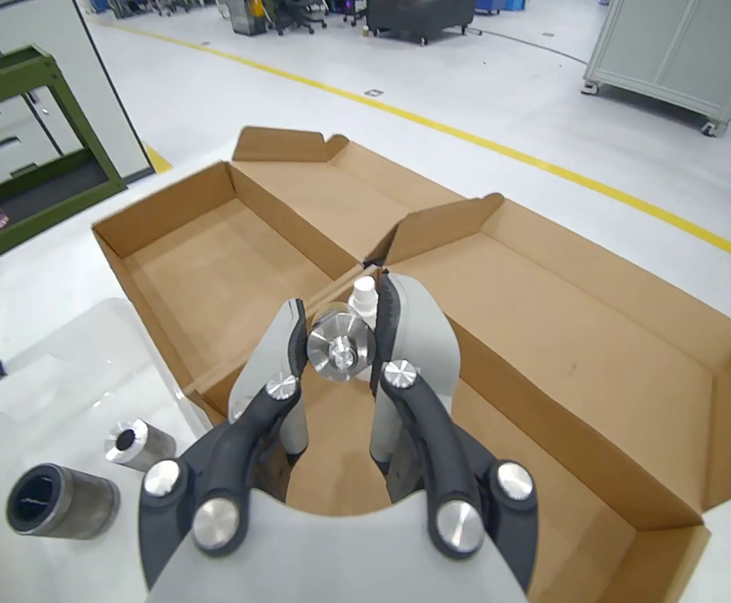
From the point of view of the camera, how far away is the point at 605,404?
0.855 ft

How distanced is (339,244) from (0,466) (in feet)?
1.395

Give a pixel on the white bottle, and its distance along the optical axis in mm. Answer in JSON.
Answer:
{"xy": [365, 294], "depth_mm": 236}

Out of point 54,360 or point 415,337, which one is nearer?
point 415,337

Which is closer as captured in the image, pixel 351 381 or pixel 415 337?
pixel 415 337

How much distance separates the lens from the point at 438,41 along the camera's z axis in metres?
3.158

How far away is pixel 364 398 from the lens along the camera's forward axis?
0.327 metres

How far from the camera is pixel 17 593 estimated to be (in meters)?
0.228

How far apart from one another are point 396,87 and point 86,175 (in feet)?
7.050

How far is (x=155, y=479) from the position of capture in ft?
0.216

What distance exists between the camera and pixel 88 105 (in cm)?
140.2

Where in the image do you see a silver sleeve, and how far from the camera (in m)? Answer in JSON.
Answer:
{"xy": [135, 441], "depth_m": 0.260}

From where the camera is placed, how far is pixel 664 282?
36.6 centimetres

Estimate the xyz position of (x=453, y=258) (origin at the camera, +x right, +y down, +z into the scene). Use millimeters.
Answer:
(99, -49, 387)

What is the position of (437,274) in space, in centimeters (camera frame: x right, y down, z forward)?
(7.3, -2.7, 35.0)

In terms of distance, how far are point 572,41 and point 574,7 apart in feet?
6.746

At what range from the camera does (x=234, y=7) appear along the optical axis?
339.4 cm

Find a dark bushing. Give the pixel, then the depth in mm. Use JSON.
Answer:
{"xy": [63, 506], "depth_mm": 218}

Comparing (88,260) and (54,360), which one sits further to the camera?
(88,260)

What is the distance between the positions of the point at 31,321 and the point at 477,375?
1.866ft
